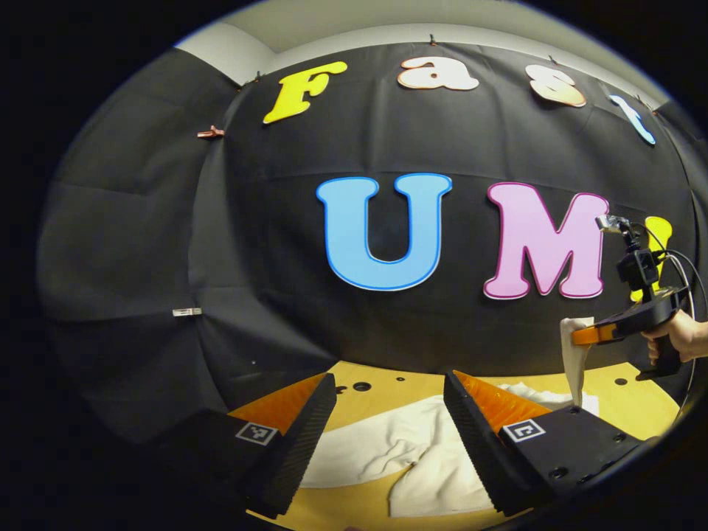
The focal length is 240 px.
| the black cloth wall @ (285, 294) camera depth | 0.713 meters |
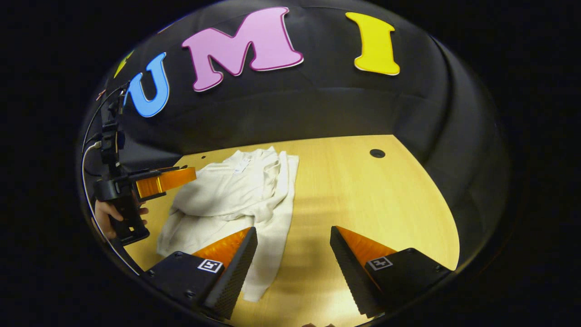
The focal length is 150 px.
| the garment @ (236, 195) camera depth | 0.365 meters |
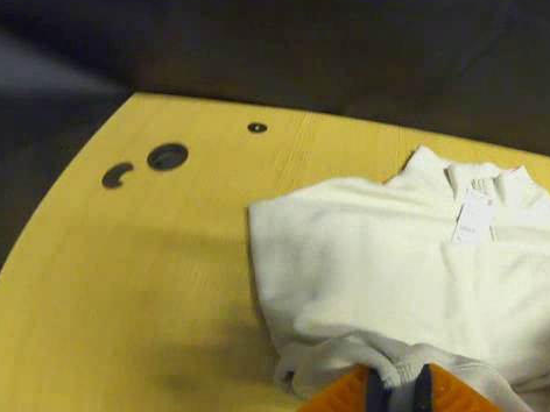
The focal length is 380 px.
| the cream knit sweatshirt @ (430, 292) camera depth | 0.310 meters |
